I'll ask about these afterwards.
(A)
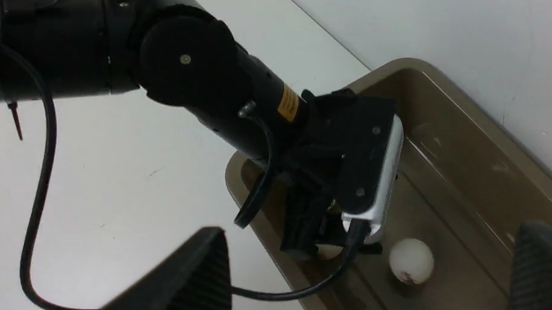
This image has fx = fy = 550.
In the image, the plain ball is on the right.
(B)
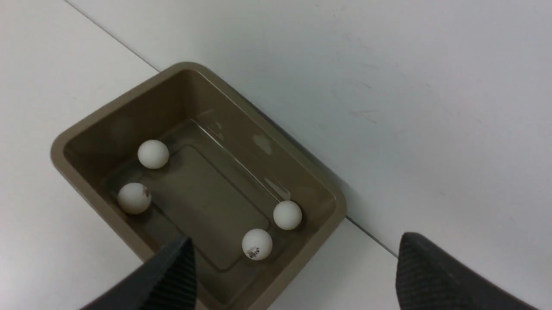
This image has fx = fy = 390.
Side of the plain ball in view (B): left.
